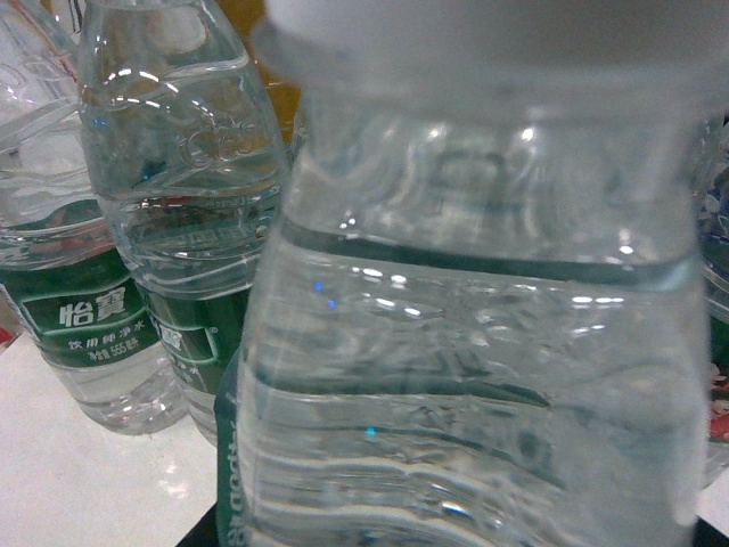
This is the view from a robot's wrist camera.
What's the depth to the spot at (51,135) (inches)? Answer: approximately 5.5 in
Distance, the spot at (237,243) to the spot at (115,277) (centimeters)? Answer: approximately 6.3 cm
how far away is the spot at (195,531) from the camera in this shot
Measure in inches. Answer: approximately 3.2 in
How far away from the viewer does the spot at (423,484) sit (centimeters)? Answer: approximately 8.2 cm
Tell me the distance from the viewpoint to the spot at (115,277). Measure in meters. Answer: approximately 0.175 m
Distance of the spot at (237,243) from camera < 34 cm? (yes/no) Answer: yes
